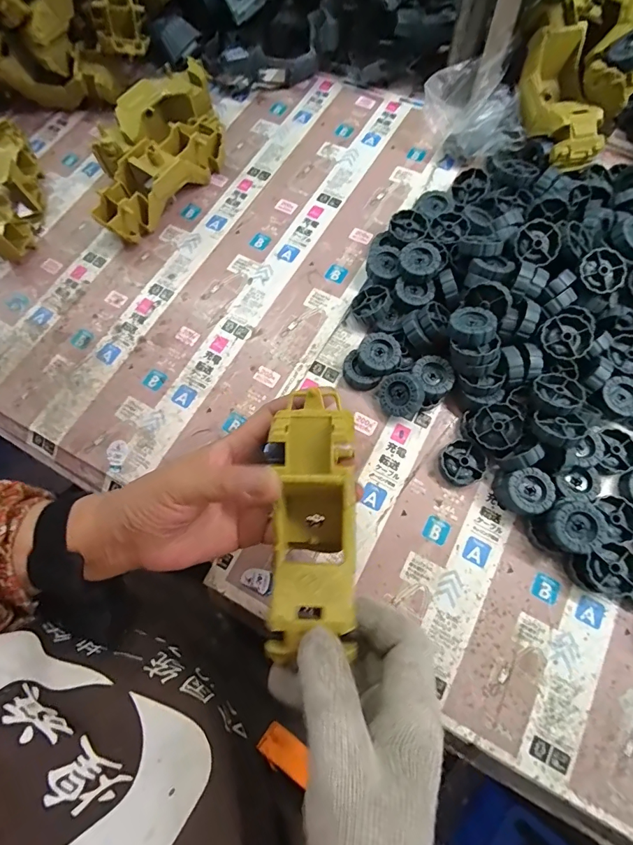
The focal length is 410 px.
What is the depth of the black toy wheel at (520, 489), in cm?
34.5
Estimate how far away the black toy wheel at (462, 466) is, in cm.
36.0
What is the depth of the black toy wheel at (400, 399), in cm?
36.9
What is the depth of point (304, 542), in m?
0.25
